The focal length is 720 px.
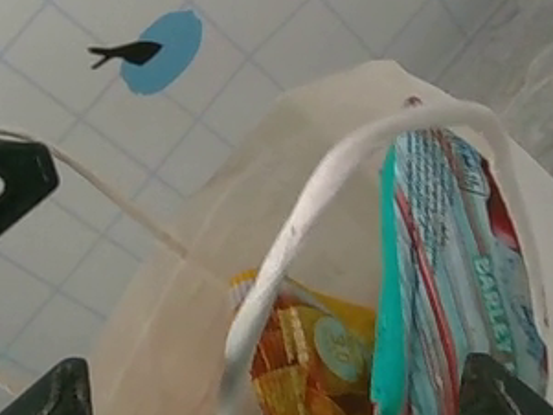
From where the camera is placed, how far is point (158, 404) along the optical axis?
0.282 m

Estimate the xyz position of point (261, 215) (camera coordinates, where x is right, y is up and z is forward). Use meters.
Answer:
(-0.006, -0.003, 0.299)

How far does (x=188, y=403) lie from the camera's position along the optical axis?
287 millimetres

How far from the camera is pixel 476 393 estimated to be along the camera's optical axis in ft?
0.290

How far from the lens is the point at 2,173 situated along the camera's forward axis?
211 millimetres

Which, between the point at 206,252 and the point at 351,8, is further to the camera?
the point at 351,8

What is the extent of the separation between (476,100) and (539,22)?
3.39 inches

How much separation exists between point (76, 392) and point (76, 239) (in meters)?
0.572

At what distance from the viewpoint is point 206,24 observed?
60.5 centimetres

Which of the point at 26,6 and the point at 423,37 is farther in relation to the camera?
the point at 423,37

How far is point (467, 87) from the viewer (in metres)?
0.620

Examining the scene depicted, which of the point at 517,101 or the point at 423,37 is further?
the point at 423,37

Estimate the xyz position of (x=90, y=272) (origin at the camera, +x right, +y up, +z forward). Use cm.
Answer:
(-16.9, -5.8, 65.9)

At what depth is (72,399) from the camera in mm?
88

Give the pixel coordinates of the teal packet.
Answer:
(447,261)

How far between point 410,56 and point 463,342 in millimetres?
564

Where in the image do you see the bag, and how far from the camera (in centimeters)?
[201, 333], 29.3 centimeters

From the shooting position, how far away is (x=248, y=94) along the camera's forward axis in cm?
65.0
